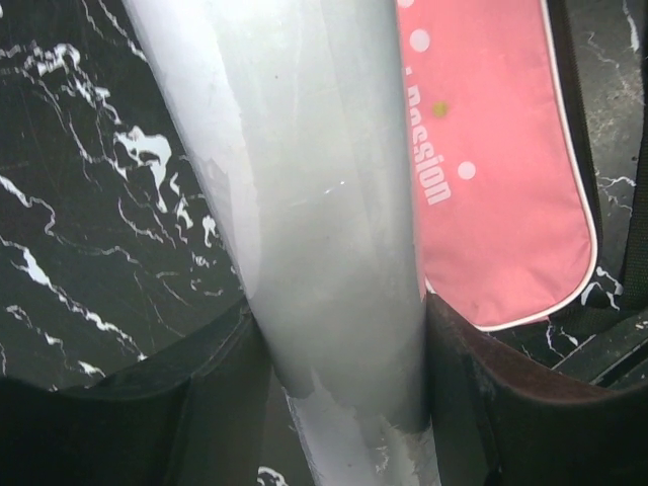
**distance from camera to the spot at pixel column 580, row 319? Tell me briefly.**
The depth is 26.9 cm.

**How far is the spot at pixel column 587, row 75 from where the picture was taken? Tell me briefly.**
24.3 cm.

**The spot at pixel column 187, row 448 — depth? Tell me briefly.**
7.3 cm from the camera.

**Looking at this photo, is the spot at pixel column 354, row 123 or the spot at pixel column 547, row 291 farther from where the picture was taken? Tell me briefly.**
the spot at pixel column 547, row 291

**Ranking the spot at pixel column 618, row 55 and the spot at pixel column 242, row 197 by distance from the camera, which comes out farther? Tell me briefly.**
The spot at pixel column 618, row 55 is further away.

